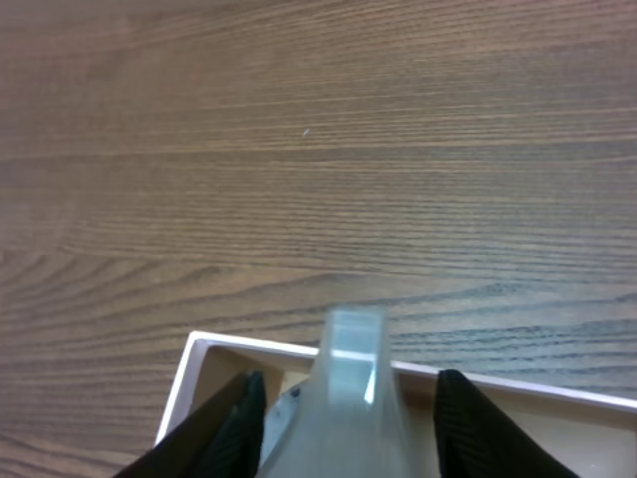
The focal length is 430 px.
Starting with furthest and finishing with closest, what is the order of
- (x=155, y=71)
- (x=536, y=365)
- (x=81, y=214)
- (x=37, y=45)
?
(x=37, y=45)
(x=155, y=71)
(x=81, y=214)
(x=536, y=365)

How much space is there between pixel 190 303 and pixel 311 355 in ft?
0.512

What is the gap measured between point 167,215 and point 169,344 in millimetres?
95

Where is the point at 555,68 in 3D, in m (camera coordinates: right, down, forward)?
(0.165, -0.118, 0.287)

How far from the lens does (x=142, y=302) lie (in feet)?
0.972

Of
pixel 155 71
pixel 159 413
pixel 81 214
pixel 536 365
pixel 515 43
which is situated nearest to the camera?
pixel 536 365

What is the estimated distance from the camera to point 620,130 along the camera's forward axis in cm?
25.8

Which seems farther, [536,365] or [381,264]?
[381,264]

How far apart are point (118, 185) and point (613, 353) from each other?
351mm

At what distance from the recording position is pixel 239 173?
0.320 meters

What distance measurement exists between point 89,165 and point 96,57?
12.8 centimetres

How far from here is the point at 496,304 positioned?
23.6 centimetres

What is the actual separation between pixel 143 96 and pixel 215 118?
0.081m

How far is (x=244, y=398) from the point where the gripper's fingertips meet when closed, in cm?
2.2

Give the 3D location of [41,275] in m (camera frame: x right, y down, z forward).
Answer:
(-0.204, 0.027, 0.328)

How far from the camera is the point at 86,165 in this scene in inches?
14.34

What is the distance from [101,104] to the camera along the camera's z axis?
0.390 meters

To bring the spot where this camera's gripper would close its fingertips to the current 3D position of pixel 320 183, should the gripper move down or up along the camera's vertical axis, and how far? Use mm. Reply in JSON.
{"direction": "up", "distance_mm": 73}

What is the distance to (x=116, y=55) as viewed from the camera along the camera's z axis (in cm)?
41.5

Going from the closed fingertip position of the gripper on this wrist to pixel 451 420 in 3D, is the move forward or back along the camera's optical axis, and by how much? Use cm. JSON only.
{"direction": "back", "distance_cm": 1.8}

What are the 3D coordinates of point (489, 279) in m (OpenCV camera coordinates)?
(0.099, 0.023, 0.243)

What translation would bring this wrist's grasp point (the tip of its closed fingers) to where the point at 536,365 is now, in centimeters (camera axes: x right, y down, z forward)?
(11.0, 3.2, 12.4)

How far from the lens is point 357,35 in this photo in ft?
1.138

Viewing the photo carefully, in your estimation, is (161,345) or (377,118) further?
(377,118)

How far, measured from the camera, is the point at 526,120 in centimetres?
27.8

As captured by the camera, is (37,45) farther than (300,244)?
Yes

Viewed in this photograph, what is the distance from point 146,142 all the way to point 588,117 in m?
0.327
